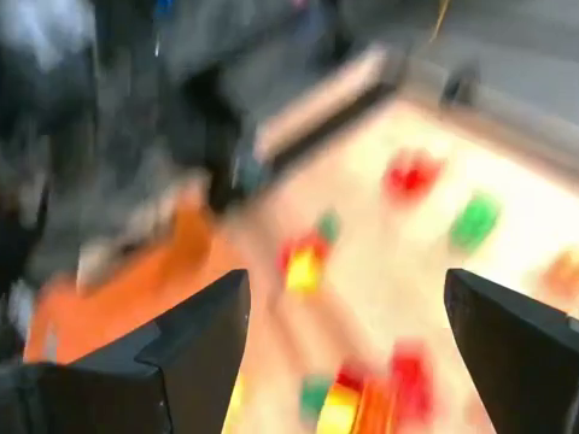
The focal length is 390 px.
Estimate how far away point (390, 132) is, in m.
0.661
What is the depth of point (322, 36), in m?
3.087
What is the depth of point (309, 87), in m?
2.695
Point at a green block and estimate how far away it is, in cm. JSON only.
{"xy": [472, 227], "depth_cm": 44.5}
